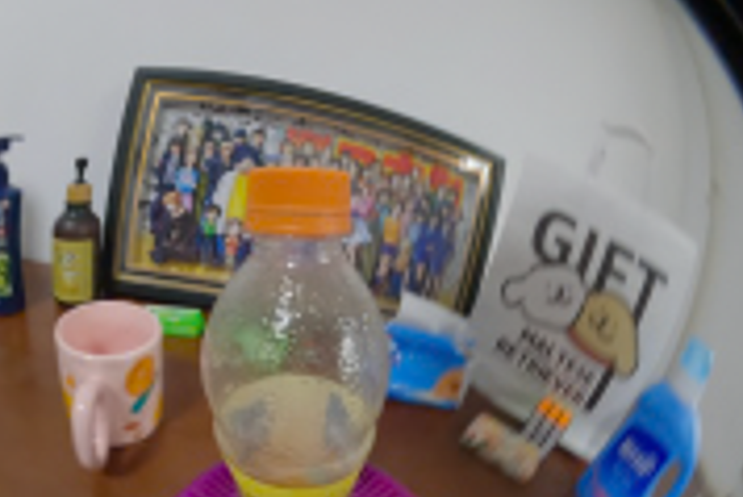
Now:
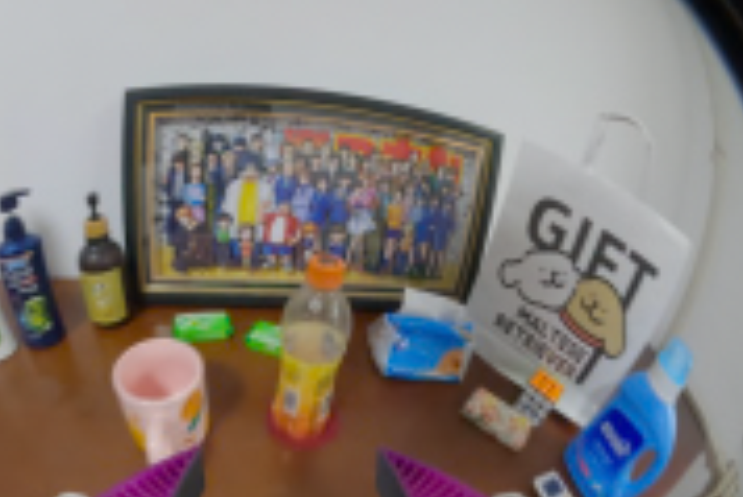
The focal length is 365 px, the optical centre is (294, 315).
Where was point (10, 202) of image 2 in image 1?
[1, 145]
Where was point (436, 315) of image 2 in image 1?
[435, 327]
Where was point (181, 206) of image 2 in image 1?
[170, 191]
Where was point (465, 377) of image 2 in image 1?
[463, 406]
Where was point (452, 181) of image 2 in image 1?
[453, 203]
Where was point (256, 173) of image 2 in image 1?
[252, 167]
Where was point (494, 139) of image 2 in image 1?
[496, 163]
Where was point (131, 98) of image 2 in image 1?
[140, 75]
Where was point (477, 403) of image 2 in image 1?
[480, 428]
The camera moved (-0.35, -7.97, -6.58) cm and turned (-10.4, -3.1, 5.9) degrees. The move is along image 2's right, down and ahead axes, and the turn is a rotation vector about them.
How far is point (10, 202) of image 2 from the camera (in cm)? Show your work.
Same point in image 1: (1, 145)
Lens distortion: too large to triangulate
Depth by eye ≈ 33.9 cm
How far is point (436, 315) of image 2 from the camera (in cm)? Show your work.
Same point in image 1: (435, 327)
Lens distortion: too large to triangulate
Depth by eye ≈ 47.7 cm
